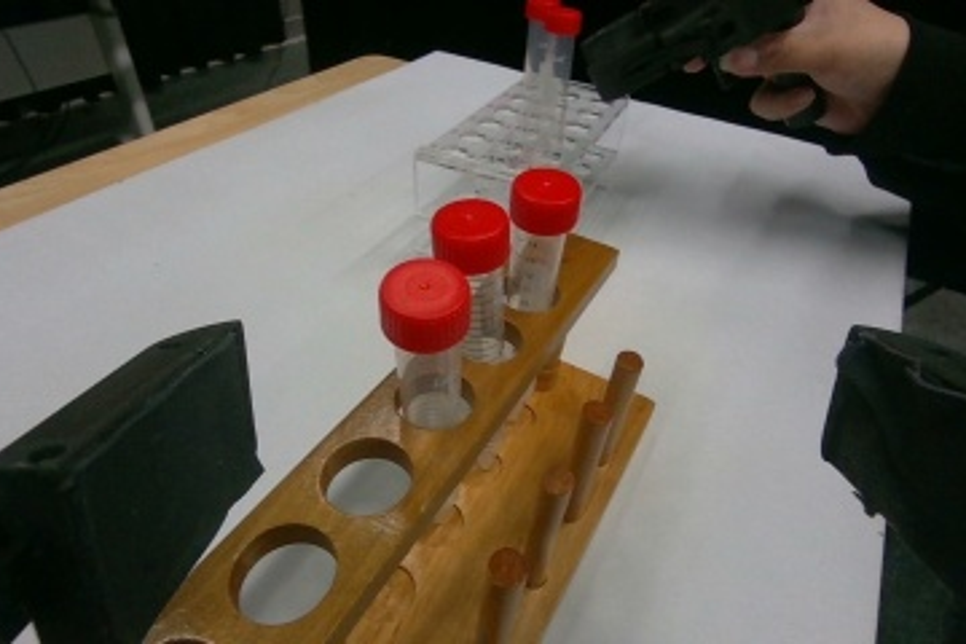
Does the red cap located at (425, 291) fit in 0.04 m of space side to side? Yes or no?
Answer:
yes
